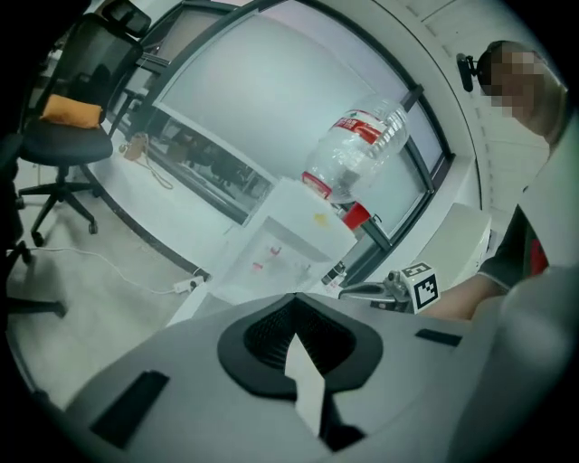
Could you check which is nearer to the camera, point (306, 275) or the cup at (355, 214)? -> cup at (355, 214)
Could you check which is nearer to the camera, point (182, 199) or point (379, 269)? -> point (182, 199)
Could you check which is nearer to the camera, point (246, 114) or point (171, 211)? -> point (171, 211)
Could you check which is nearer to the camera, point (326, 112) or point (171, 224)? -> point (171, 224)
